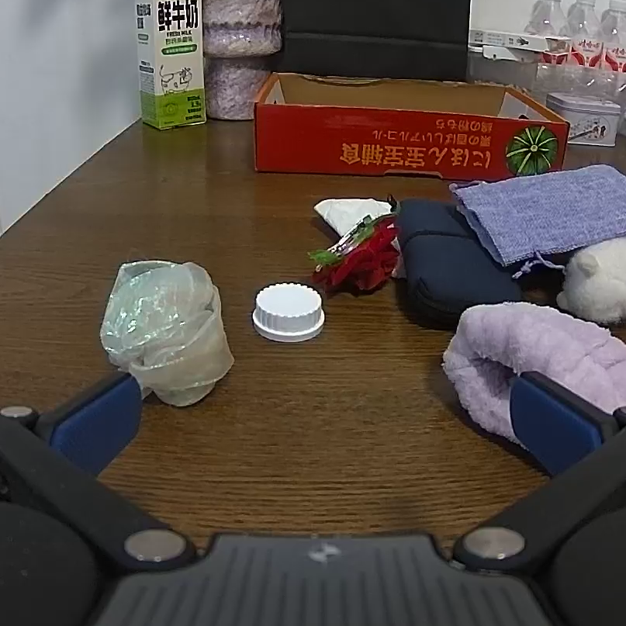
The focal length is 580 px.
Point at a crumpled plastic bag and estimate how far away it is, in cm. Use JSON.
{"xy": [167, 333], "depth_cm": 24.3}
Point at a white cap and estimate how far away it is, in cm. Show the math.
Position in the image: (288, 312)
Opposite edges: (251, 313), (323, 313)
Size in the image = 323 − 251 = 72 px
Real size ≈ 4.0 cm
Depth = focal length × real size ÷ size in the image = 580 × 4.0 ÷ 72 = 32.2 cm
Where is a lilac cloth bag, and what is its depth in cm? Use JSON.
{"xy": [558, 205], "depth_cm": 37.4}
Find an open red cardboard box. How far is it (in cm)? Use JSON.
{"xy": [406, 131], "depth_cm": 56.4}
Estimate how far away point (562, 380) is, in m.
0.216
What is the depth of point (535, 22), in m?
0.841
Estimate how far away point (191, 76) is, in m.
0.750
